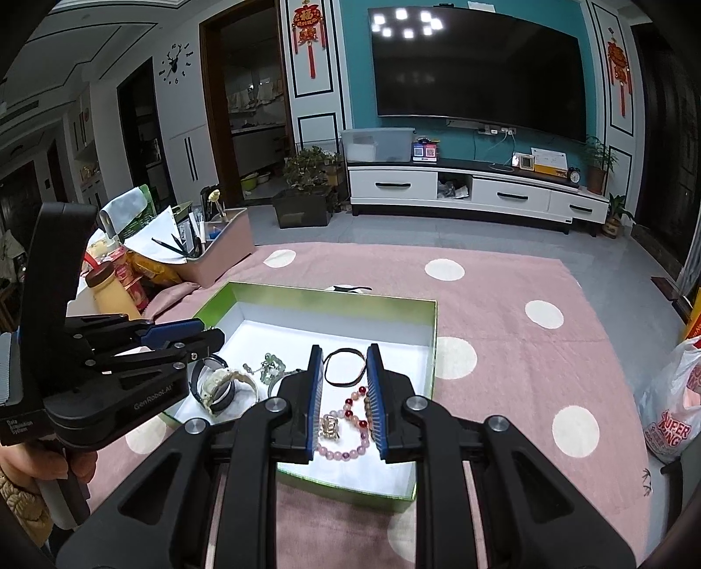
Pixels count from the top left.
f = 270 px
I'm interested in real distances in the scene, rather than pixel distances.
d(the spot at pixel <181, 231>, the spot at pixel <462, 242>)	1.42 metres
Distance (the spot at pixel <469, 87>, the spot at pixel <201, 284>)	1.98 metres
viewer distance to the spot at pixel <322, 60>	1.50 metres
